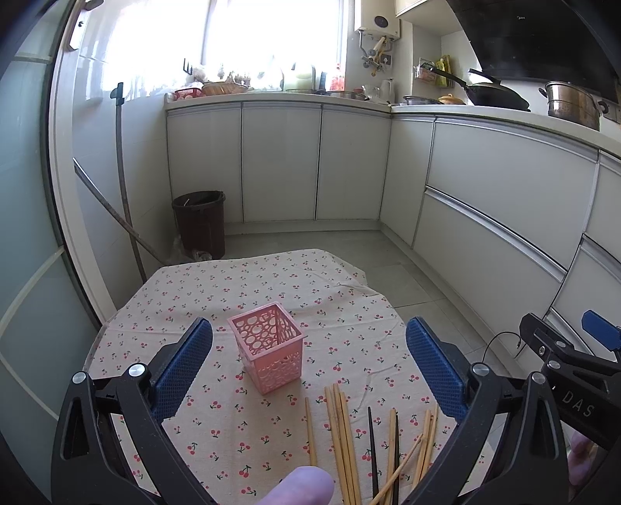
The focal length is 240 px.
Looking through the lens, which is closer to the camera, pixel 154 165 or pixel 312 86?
pixel 154 165

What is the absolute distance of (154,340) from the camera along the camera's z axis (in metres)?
0.352

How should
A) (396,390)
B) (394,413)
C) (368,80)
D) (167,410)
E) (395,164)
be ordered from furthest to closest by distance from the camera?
(368,80) → (395,164) → (396,390) → (394,413) → (167,410)

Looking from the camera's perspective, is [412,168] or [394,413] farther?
[412,168]

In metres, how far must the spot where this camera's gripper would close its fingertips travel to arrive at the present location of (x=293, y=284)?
0.398

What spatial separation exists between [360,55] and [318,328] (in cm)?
191.2

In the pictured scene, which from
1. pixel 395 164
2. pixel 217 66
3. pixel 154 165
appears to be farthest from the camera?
pixel 217 66

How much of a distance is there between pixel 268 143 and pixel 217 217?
0.454 meters

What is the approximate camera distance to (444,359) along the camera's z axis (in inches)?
2.92

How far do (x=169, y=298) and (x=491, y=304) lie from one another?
942 millimetres

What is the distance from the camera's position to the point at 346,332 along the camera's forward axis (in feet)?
1.369

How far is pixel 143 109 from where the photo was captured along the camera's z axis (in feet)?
2.203

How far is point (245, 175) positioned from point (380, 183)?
76.5 cm

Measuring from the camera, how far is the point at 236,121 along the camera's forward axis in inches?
39.98

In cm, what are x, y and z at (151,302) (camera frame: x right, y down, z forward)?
(-35.2, 10.8, 43.9)

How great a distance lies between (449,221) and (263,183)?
913 millimetres

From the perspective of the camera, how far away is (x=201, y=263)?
0.583 metres

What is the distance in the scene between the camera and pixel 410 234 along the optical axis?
1.133 m

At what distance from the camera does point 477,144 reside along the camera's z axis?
61.9 centimetres

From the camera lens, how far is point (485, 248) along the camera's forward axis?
65.6 centimetres

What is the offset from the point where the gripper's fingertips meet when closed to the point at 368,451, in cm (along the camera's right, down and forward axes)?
(7.4, 21.8, 9.1)

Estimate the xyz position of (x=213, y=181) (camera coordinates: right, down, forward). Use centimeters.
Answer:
(-50.4, -37.4, 113.8)

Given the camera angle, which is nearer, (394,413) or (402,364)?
(394,413)

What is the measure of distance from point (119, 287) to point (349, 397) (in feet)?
2.494

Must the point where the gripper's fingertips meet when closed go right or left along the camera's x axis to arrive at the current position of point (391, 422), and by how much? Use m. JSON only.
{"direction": "right", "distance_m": 0.111}

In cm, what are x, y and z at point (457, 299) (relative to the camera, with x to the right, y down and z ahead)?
(60.9, 18.9, 84.4)

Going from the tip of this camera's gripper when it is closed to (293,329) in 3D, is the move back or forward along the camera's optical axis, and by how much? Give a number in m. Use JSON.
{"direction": "forward", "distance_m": 0.169}
